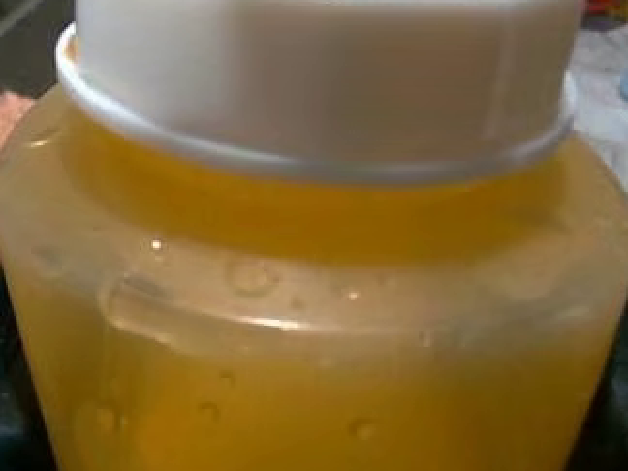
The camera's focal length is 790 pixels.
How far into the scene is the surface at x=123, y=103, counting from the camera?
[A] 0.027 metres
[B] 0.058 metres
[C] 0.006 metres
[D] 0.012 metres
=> [B] 0.058 metres
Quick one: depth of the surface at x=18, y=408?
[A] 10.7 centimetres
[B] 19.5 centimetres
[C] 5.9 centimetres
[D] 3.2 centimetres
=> [C] 5.9 centimetres
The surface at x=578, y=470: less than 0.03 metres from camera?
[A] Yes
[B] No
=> [B] No
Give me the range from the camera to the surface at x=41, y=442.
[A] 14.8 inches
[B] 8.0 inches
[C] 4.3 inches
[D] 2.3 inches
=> [D] 2.3 inches
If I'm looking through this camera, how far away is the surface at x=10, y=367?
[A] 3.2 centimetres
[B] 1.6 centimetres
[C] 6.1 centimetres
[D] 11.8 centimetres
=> [C] 6.1 centimetres
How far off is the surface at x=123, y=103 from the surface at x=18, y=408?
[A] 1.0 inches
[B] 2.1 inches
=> [A] 1.0 inches
